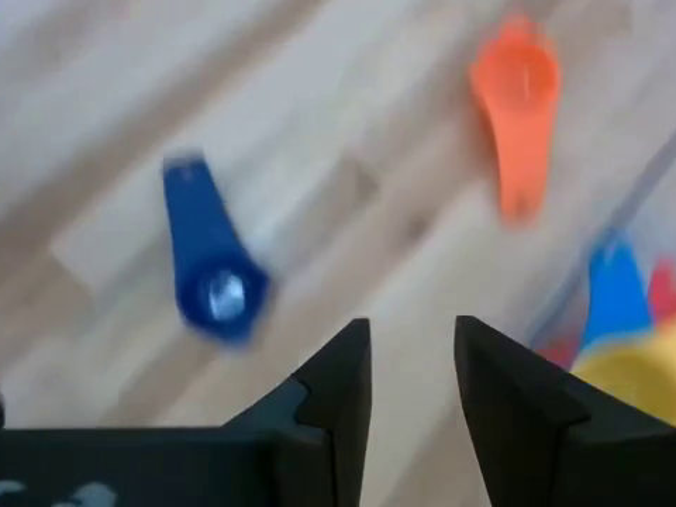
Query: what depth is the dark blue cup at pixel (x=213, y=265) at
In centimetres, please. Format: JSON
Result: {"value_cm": 29.2}
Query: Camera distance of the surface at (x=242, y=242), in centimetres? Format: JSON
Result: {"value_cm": 31.0}
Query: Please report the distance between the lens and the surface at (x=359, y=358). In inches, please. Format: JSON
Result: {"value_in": 3.2}
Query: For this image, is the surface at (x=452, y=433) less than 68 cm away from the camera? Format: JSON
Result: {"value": true}
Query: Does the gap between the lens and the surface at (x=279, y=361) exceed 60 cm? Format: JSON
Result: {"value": false}
